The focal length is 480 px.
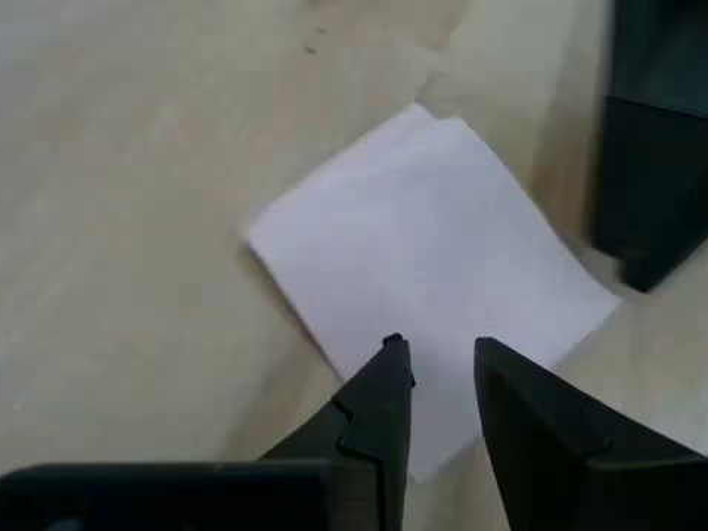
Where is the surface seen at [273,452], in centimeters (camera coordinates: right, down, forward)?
(-1.0, 2.4, 6.1)

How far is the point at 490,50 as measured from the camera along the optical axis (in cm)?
18.9

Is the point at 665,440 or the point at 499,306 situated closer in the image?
the point at 665,440

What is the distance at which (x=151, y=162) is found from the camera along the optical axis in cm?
12.8

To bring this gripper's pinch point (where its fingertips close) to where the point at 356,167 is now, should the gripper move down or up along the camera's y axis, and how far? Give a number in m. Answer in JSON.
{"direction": "up", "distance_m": 0.050}

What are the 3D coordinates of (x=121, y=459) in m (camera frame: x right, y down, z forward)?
(-0.045, 0.038, 0.096)

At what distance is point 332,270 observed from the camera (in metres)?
0.13

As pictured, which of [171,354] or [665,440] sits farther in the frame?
[171,354]

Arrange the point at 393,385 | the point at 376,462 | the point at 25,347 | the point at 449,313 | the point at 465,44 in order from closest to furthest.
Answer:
the point at 376,462 → the point at 393,385 → the point at 25,347 → the point at 449,313 → the point at 465,44

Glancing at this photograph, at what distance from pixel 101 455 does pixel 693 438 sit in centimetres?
15.2

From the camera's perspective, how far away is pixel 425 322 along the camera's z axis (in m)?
0.12

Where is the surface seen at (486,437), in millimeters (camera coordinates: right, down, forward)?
(27, 35, 94)

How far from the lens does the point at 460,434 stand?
11.4 centimetres

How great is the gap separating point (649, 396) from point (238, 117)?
14.6 centimetres

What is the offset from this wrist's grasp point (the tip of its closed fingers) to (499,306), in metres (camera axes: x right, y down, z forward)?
(0.022, -0.009, 0.025)

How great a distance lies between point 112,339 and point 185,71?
0.08 meters

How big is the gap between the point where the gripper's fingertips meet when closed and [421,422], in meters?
0.02

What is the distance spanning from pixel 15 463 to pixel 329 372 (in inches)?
2.42

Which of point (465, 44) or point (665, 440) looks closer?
point (665, 440)

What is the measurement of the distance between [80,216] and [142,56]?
0.06 metres

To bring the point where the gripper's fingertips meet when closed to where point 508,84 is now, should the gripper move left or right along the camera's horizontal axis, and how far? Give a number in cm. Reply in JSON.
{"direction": "right", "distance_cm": 4.1}

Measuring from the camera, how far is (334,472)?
37 millimetres

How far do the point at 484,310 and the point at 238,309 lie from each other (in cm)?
6.6

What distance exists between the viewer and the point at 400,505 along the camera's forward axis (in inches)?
3.23

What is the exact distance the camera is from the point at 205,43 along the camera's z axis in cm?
15.2

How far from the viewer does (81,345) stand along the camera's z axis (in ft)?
0.34

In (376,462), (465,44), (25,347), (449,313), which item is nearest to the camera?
(376,462)
